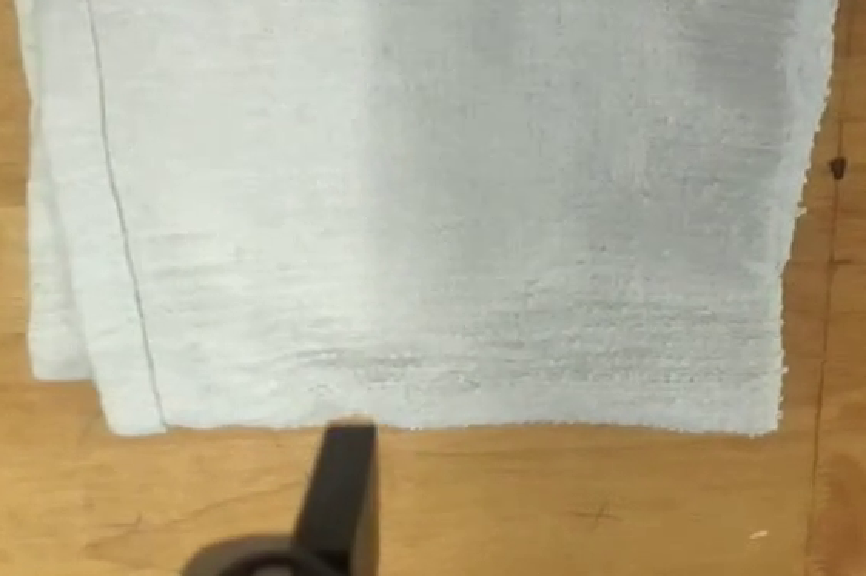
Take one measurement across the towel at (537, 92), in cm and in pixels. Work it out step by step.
True span ≈ 20.2 cm
Edge pixels: (28, 92), (826, 92)
Span in pixels = 826 - 28 = 798 px
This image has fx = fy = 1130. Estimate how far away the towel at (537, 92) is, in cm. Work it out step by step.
Distance from the camera = focal length * true span / span in pixels = 1130 * 20.2 / 798 = 28.6 cm
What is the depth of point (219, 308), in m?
0.299
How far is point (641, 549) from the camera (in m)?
0.365
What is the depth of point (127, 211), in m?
0.289
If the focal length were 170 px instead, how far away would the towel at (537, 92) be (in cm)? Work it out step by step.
Distance from the camera = focal length * true span / span in pixels = 170 * 20.2 / 798 = 4.3 cm
